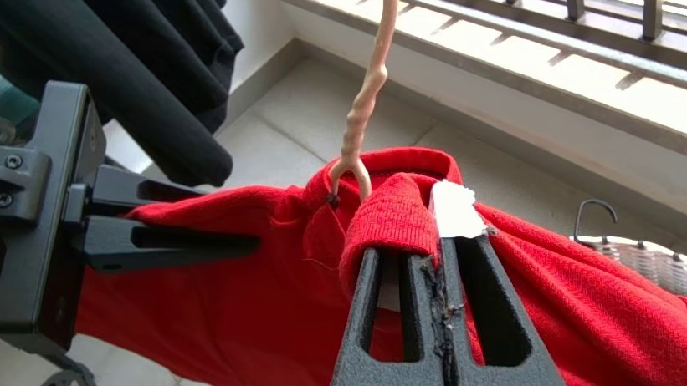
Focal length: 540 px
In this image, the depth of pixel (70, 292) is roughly 23.1 cm.
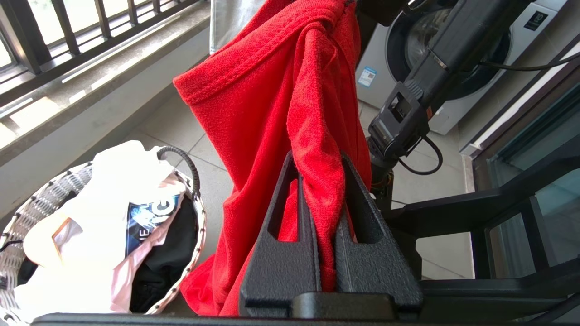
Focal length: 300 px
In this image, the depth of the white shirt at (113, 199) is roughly 60.7 cm.
